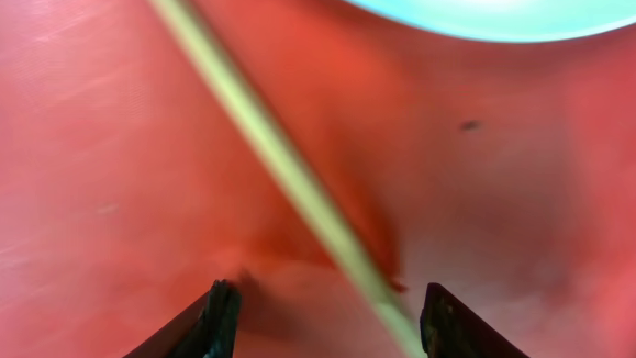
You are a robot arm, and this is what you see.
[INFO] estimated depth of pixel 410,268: 10.6 centimetres
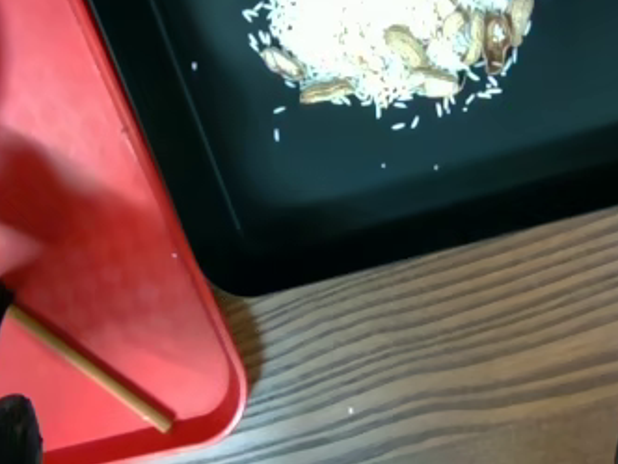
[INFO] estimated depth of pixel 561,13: 26.1 centimetres
